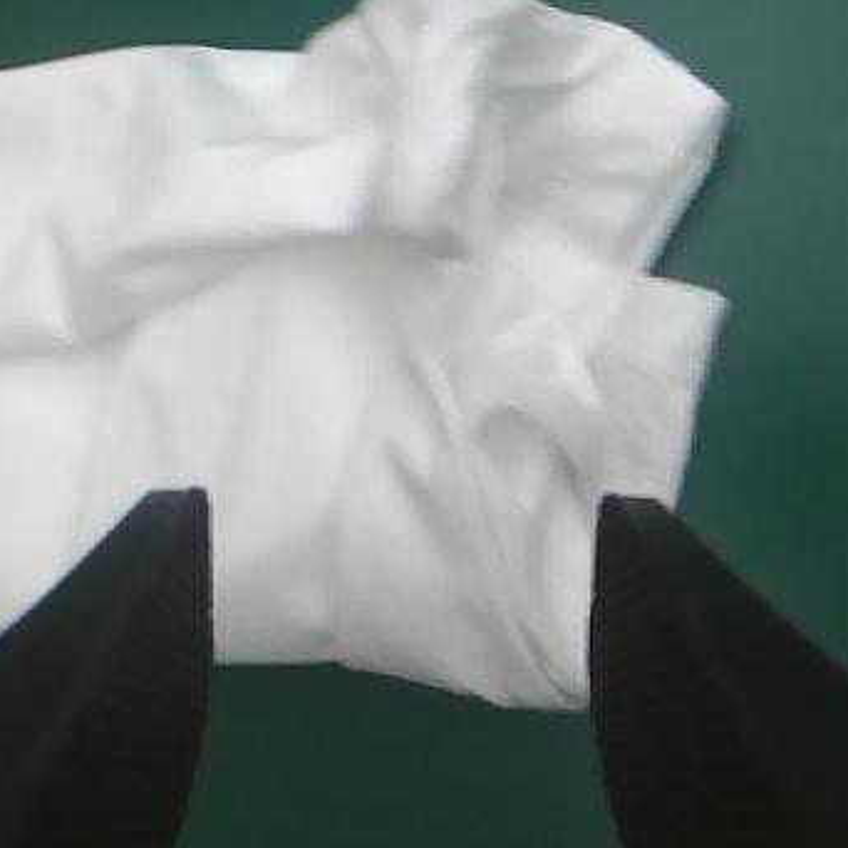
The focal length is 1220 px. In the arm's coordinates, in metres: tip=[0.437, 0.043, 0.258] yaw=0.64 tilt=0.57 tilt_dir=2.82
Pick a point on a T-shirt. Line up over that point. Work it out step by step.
T-shirt: pixel (90, 291)
Spot straight below the gripper: (641, 466)
Offset right in the image: about -0.148 m
Offset up in the image: about 0.040 m
Image right, in the arm's axes = (cos(yaw), sin(yaw)) = (cos(0.64), sin(0.64)) = (0.802, 0.597)
Image up, in the arm's axes = (-sin(yaw), cos(yaw)) = (-0.597, 0.802)
Move = offset right * image right + offset up * image up = -0.148 * (0.802, 0.597) + 0.040 * (-0.597, 0.802) = (-0.143, -0.056) m
Goal = tip + move = (0.437, 0.043) + (-0.143, -0.056) = (0.294, -0.013) m
Distance to move = sqrt((-0.143)^2 + (-0.056)^2) = 0.154 m
Lined up before moving (within 0.02 m)? 0.154 >= 0.02, so no
